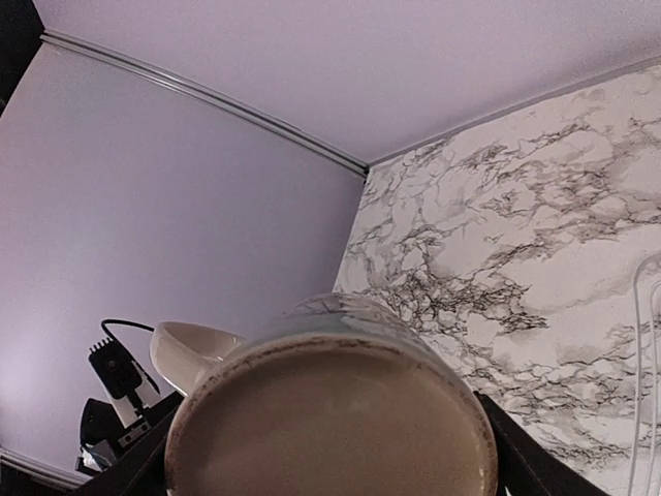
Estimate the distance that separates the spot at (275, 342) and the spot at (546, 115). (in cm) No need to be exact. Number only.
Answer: 52
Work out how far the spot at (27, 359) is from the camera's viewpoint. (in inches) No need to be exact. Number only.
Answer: 23
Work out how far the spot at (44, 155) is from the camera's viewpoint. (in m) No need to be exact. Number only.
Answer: 0.63
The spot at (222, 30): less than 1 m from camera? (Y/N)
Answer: Y
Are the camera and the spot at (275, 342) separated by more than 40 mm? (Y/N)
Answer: Y
